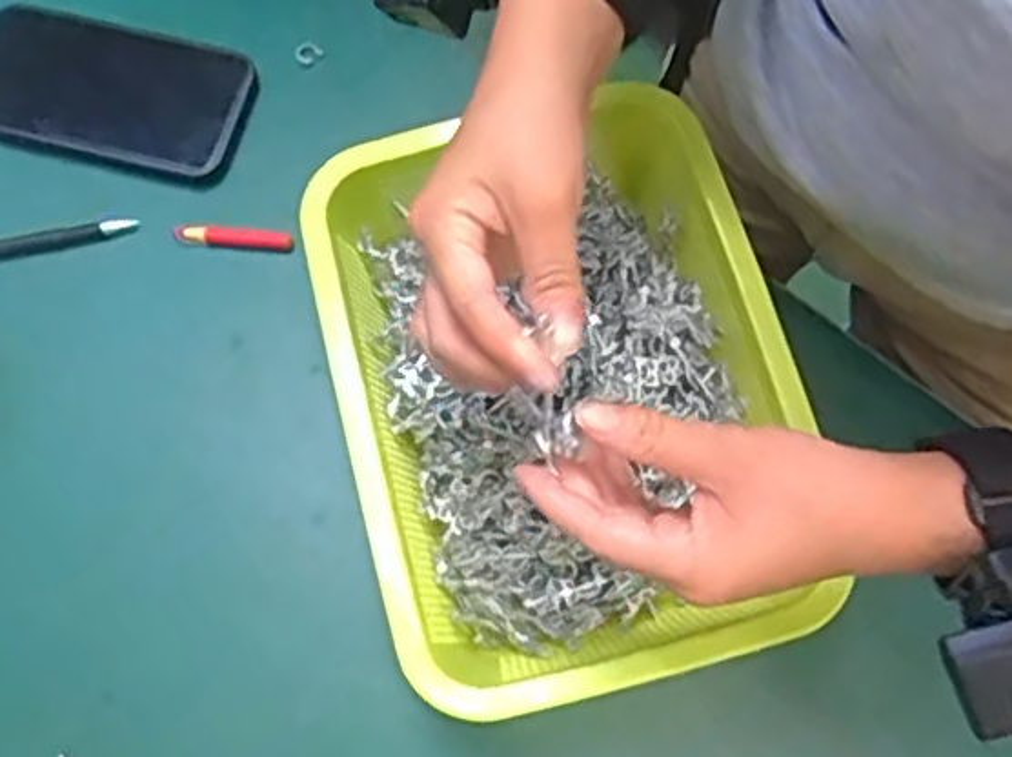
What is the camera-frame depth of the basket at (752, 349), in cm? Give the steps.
Opposite edges: (454, 118), (596, 697)
Actual span across the view ≈ 27.6 cm
Apparent span = √((596 − 454)² + (697 − 118)²) = 596 px
Focal length ≈ 1050 px
Depth = focal length × actual span ÷ apparent span = 1050 × 27.6 ÷ 596 = 48.6 cm
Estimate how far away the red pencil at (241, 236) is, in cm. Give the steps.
Opposite edges: (174, 234), (294, 242)
Actual span across the view ≈ 6.5 cm
Apparent span = √((294 − 174)² + (242 − 234)²) = 120 px
Depth = focal length × actual span ÷ apparent span = 1050 × 6.5 ÷ 120 = 56.9 cm
